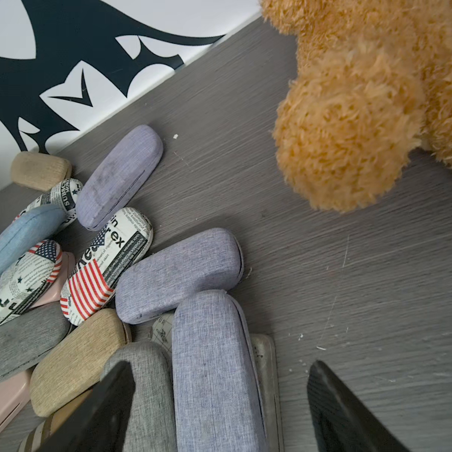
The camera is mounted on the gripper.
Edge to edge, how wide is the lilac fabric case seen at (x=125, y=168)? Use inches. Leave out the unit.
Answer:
2.3
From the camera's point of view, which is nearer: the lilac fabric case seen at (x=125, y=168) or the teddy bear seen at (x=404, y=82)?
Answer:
teddy bear
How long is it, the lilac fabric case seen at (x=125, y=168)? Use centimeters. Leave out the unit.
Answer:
15.5
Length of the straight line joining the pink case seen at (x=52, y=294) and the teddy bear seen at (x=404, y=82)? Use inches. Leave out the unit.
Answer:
15.4
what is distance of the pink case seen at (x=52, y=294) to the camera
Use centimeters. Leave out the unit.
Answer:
32.5
